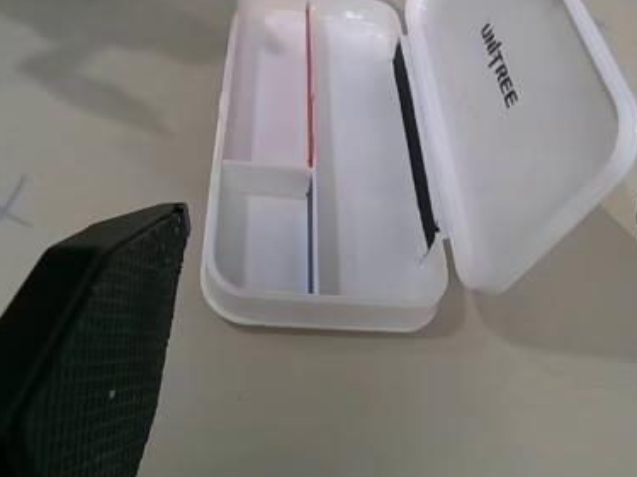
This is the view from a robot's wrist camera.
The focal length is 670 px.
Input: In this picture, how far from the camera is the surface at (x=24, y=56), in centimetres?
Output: It's roughly 31.1 centimetres from the lens.
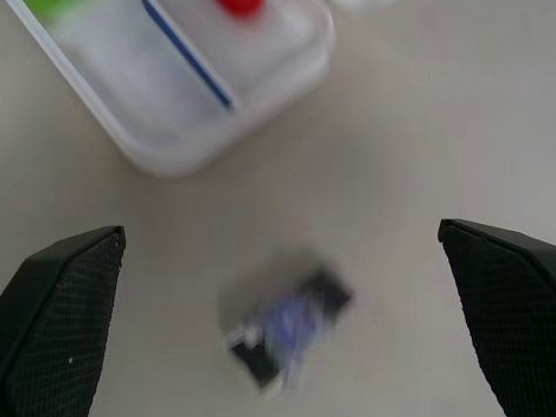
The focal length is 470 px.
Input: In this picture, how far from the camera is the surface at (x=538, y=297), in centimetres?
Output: It's roughly 7.2 centimetres from the lens.
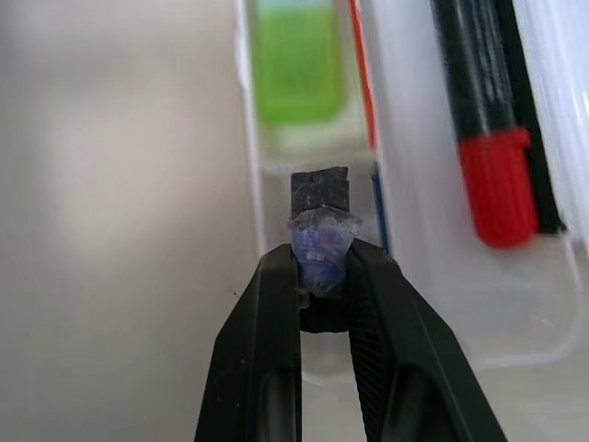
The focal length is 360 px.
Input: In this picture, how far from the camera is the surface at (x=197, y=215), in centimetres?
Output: It's roughly 12.6 centimetres from the lens.
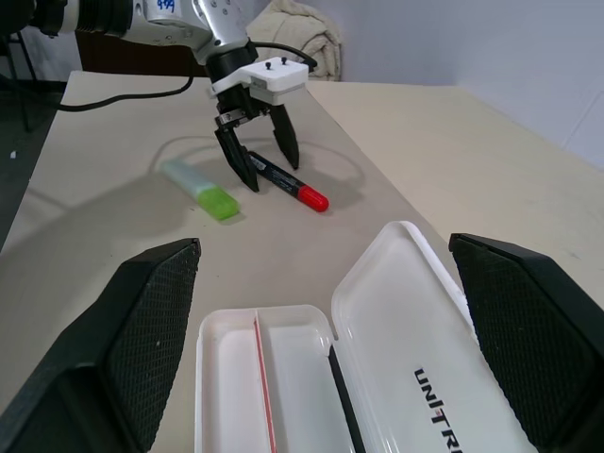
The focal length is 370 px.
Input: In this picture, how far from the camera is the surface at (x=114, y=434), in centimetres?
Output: It's roughly 6.0 centimetres from the lens.
